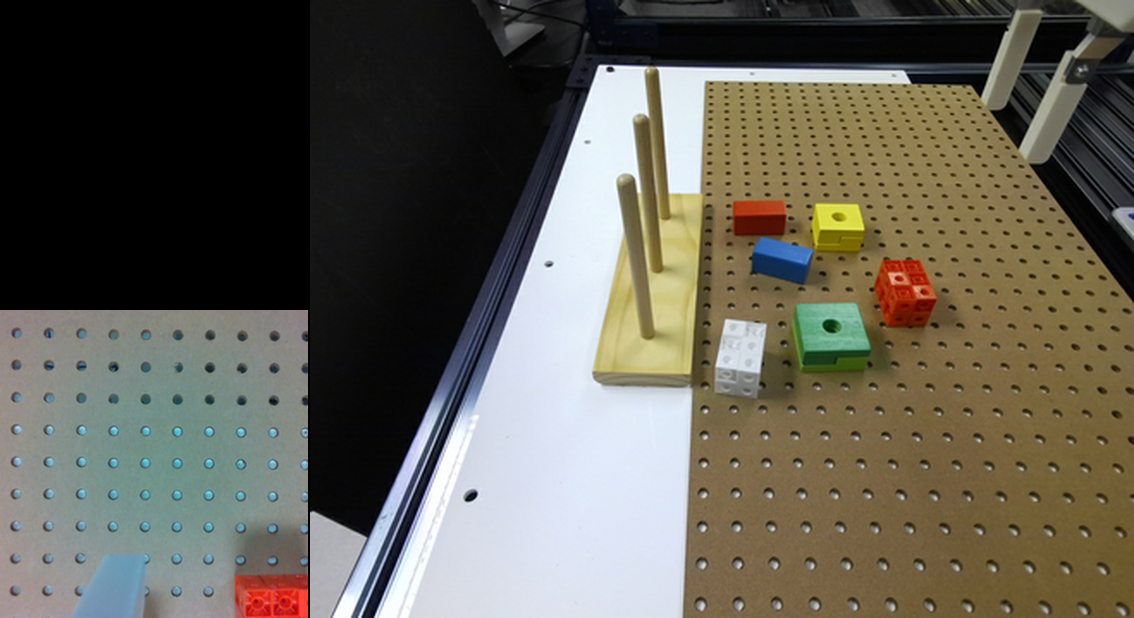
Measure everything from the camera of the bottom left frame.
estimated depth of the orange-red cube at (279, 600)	0.282 metres
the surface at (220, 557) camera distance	0.319 metres
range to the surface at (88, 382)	0.320 metres
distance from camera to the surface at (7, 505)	0.323 metres
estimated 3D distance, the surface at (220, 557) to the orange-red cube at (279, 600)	0.055 metres
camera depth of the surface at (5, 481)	0.323 metres
